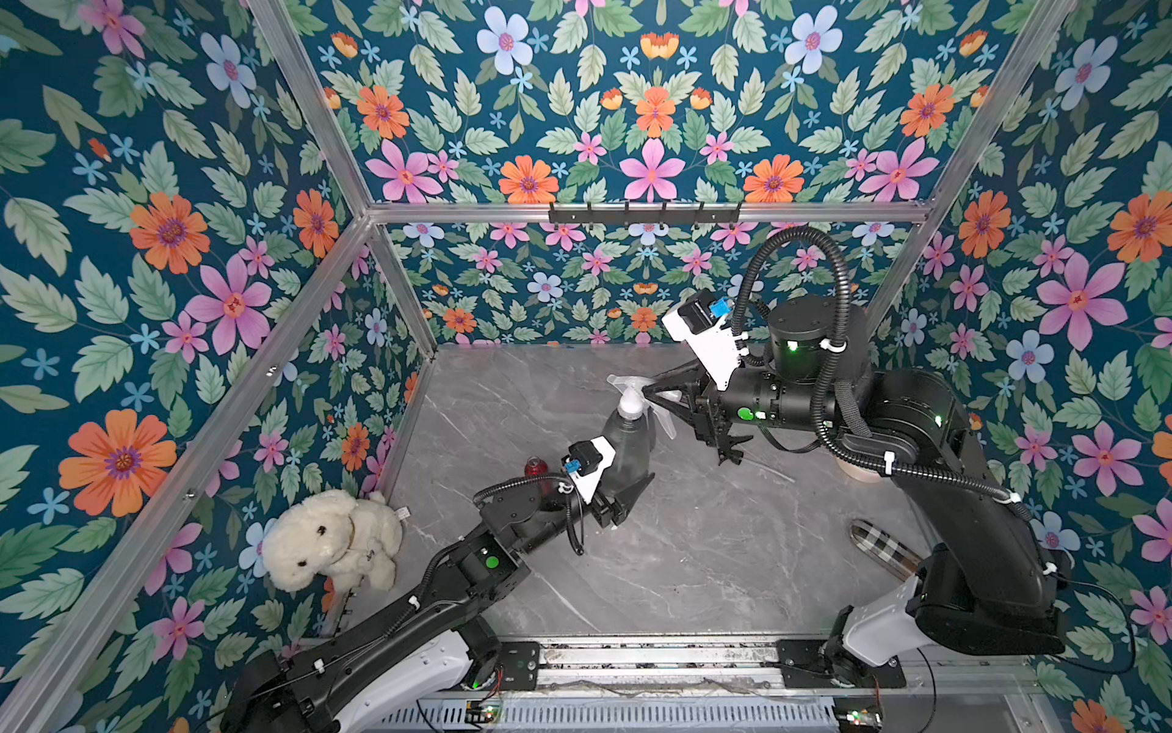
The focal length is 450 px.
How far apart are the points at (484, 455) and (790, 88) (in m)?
0.942
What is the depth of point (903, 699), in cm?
72.8
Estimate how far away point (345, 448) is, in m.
0.920
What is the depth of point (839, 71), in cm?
76.9
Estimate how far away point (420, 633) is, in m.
0.488
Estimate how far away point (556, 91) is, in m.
0.787
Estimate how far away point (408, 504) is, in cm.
93.8
